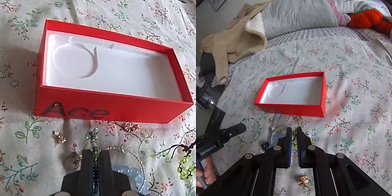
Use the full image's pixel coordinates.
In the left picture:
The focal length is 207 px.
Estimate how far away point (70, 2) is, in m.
0.343
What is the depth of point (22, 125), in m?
0.198
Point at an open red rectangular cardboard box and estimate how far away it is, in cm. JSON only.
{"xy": [114, 108], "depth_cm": 21.5}
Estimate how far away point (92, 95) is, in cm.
18.6
